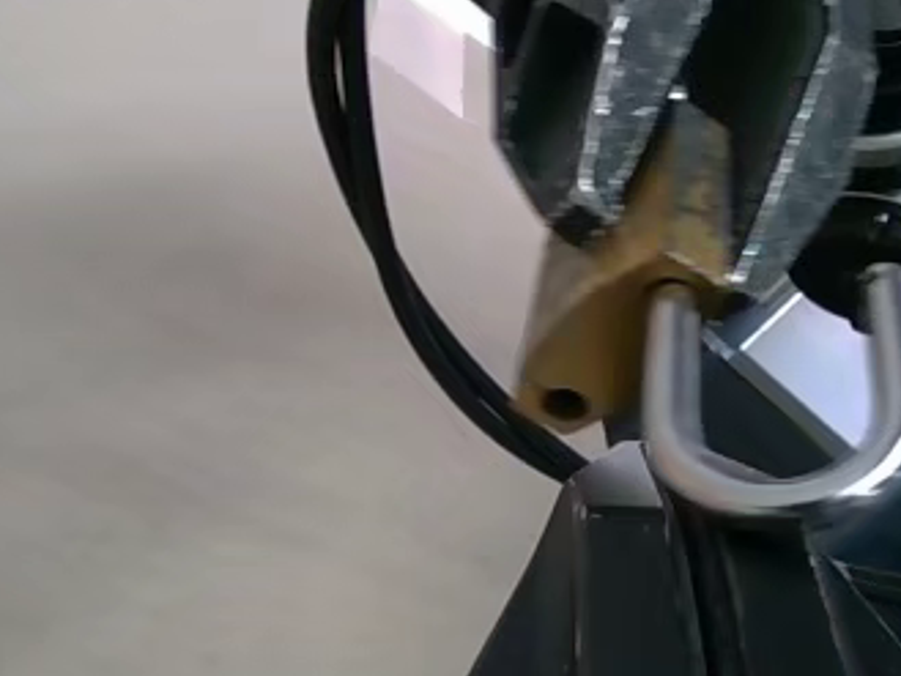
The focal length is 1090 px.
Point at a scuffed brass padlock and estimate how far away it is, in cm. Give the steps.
Position in the image: (669, 239)
Edges: (519, 403), (729, 165)
Size in pixels = sqrt((729 - 519)^2 + (403 - 165)^2) = 317 px
True size: about 2.6 cm
Distance = focal length * true size / size in pixels = 1090 * 2.6 / 317 = 8.9 cm
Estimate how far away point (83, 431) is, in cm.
25.3
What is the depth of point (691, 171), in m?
0.087
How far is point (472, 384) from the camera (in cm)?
25.2
